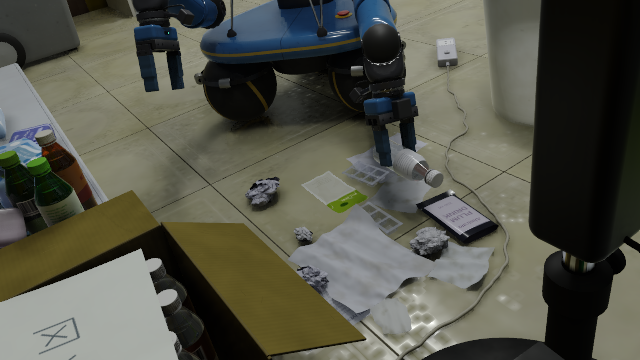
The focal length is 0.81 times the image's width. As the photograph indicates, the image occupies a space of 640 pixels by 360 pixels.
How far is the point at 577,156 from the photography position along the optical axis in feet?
1.088

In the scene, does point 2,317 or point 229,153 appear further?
point 229,153

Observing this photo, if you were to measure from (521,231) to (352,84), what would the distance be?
616 mm

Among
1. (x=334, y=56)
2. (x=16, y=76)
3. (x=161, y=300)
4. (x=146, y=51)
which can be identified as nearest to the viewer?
(x=161, y=300)

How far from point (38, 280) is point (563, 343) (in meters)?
0.677

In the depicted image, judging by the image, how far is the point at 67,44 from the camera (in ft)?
8.675

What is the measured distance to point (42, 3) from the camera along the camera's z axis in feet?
8.235

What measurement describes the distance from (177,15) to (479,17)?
138.2cm

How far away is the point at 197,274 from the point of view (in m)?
0.719

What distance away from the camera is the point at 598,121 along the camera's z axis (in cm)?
30.9

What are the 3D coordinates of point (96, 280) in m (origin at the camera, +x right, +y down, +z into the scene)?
(-0.313, 0.141, 0.731)

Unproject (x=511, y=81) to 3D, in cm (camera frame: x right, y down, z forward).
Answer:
(45.9, -23.6, 125.2)

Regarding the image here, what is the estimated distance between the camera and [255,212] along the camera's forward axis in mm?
1185

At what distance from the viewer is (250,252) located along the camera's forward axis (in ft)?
2.598

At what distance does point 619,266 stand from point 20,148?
3.408 feet

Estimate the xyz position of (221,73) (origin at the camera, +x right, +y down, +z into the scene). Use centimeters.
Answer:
(-27.7, -29.9, 146.6)

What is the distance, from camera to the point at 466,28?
77.98 inches

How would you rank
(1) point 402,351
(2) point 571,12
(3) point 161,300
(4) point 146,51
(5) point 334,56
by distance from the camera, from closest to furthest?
(2) point 571,12
(3) point 161,300
(1) point 402,351
(4) point 146,51
(5) point 334,56

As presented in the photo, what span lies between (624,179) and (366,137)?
107.1 cm

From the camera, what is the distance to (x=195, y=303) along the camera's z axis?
2.911 ft

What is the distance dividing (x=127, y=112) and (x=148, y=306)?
132.3 cm

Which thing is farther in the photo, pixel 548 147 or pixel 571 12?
pixel 548 147

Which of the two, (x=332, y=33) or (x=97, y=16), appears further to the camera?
(x=97, y=16)
